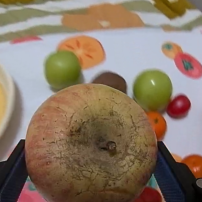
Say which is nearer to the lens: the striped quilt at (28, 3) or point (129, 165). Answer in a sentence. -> I'd say point (129, 165).
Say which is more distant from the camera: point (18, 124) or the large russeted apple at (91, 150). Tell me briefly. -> Point (18, 124).
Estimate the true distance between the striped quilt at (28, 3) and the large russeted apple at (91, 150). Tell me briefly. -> Somewhere around 81.9 centimetres.
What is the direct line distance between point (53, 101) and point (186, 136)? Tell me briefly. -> About 22.3 centimetres.
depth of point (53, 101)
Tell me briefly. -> About 9.3 centimetres.
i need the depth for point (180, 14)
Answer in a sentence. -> I'd estimate 70.9 centimetres.
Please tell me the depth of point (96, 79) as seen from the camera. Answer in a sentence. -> It's roughly 26.0 centimetres from the lens.
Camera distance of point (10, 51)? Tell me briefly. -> About 32.3 centimetres from the camera.
